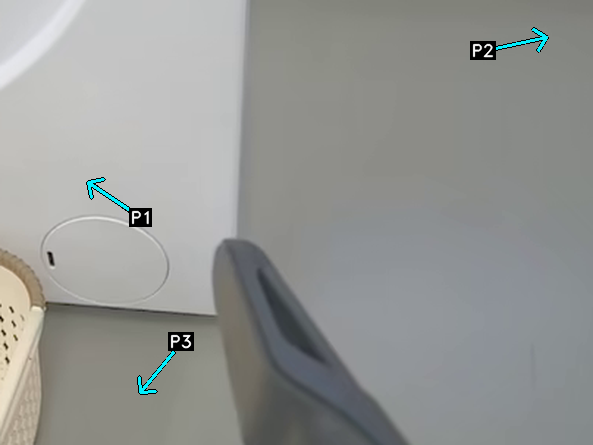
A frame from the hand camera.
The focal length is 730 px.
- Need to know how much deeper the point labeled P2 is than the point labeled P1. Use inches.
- 22.0 inches
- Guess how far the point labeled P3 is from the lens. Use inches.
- 22.8 inches
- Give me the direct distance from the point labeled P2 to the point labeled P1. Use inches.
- 29.8 inches
